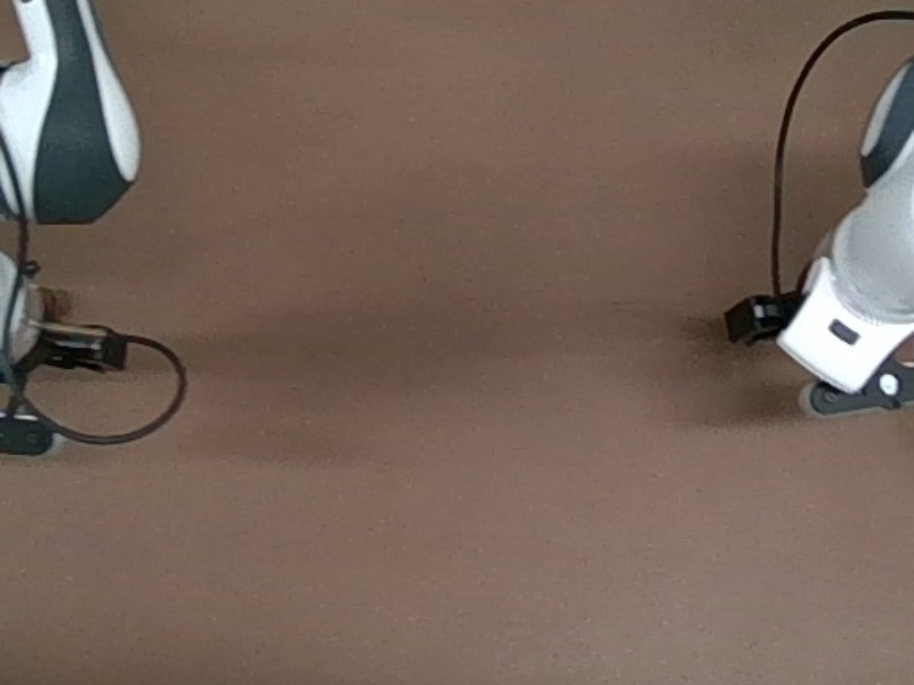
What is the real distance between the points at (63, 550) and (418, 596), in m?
0.32
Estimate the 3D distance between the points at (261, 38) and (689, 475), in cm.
61.2
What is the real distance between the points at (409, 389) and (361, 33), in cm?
38.4
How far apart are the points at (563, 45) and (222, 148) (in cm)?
36.4
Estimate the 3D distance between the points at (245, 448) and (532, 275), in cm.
31.6
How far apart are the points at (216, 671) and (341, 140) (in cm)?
51.6
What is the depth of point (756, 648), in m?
1.01
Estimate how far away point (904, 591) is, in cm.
102.3
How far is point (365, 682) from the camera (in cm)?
99.9
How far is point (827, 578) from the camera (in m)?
1.02
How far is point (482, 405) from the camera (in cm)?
107.7
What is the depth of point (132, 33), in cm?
120.1
